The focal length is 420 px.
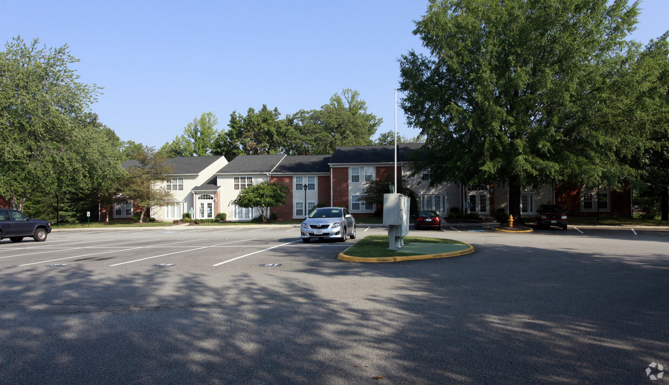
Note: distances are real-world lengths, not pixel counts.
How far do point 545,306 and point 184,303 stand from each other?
6.01 metres

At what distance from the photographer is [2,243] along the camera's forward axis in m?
22.1

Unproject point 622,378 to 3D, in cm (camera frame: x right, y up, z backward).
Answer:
(276, -178, -406)

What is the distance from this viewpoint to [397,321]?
6133 millimetres

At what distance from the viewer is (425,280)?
9.18 metres

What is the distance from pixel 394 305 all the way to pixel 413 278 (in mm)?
2536

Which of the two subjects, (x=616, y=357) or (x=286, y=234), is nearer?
(x=616, y=357)

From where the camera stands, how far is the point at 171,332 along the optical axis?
568cm

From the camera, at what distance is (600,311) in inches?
255

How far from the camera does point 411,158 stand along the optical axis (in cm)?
3297

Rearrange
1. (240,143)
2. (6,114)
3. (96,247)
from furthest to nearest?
(240,143) > (6,114) > (96,247)

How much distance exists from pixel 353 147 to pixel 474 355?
46.1m

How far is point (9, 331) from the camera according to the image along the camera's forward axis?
5.82 metres

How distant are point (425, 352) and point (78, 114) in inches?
1586

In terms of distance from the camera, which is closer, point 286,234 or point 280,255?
point 280,255

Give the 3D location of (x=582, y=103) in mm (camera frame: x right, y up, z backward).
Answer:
(14921, 5352, -25516)

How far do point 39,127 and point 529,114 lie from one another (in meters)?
36.3

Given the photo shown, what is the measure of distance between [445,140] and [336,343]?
87.4 feet

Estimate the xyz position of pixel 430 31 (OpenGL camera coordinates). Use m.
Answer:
(6.87, 11.60, -30.52)

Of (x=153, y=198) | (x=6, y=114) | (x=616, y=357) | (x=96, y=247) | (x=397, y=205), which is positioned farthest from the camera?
(x=153, y=198)

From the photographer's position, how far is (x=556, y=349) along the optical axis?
16.1 feet

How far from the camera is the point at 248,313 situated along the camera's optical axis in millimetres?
6609

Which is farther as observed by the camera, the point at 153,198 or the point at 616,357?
the point at 153,198
